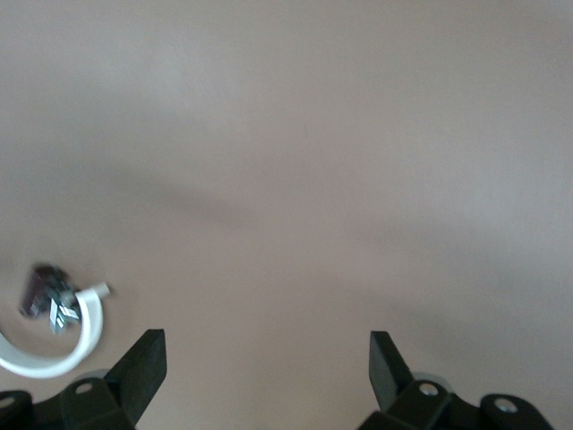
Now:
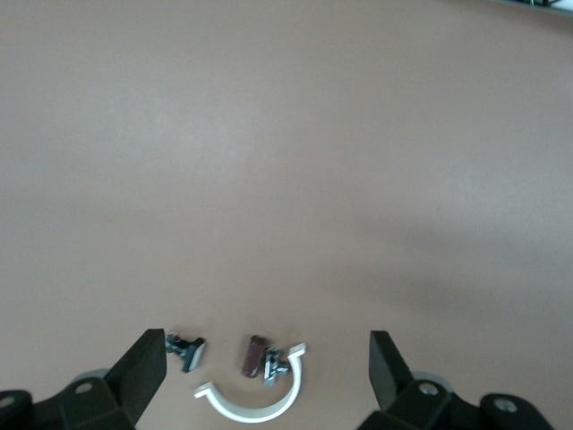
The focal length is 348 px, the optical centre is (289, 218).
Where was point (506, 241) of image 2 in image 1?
[394, 191]
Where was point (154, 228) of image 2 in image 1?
out of view
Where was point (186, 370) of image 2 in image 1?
out of view
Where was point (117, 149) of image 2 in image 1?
out of view
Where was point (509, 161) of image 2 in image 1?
[416, 74]
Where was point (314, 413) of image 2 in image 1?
hidden
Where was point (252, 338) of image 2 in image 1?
[42, 265]
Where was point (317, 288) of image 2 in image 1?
[131, 212]
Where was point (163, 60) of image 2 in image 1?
out of view
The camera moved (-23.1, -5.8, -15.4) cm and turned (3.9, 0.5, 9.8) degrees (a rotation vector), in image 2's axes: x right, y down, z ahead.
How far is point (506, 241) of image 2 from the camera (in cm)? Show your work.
In image 1: (394, 191)
Lens distortion: small
Without the rotation = (394, 191) rotated by (-3.9, -0.5, -9.8) degrees = (386, 198)
Shift in x = 386 − 506 = -120 px
Pixels from centre = 386 − 289 = 97 px
Depth = (focal length × move right − pixels from centre × move ahead) / shift = (348 × (-23.1) − 97 × (-15.4)) / (-120) = (-8038.8 − (-1493.8)) / (-120) = -6545 / (-120) = 54.5 cm
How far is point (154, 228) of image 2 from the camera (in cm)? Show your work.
In image 1: out of view, so can't triangulate
Depth by eye ≈ 55.8 cm
